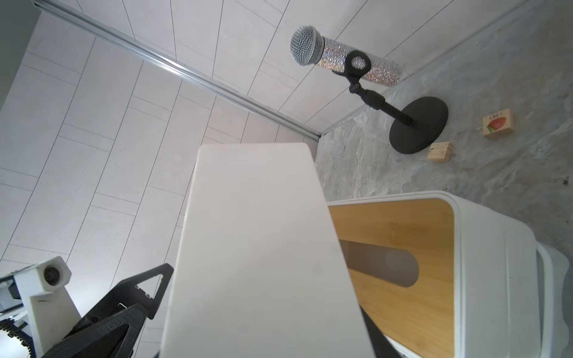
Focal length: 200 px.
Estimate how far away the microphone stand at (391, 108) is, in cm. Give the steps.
Real size ≈ 19.9 cm
Edges: (350, 83), (437, 136)
Size in pixels = √((437 − 350)² + (136 − 83)²) = 102 px
Distance = focal length × real size / size in pixels = 200 × 19.9 / 102 = 39.0 cm
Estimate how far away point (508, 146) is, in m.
0.29
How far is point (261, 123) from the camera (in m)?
0.81
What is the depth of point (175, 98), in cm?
71.4
